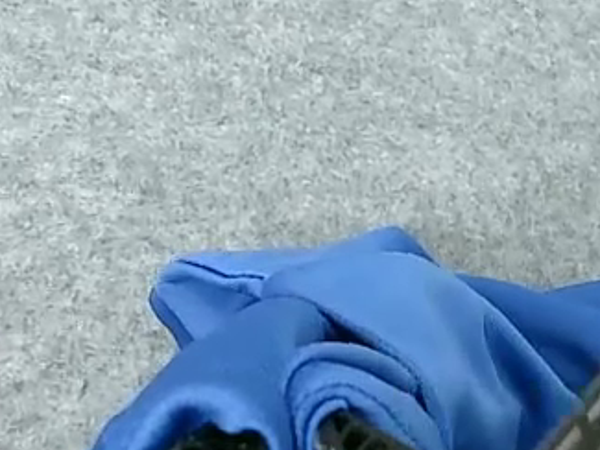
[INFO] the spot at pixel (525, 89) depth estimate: 373 millimetres
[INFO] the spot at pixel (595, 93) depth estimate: 374 millimetres
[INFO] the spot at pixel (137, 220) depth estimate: 340 millimetres
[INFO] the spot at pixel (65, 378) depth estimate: 314 millimetres
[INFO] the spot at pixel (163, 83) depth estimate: 364 millimetres
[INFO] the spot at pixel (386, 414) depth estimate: 134 millimetres
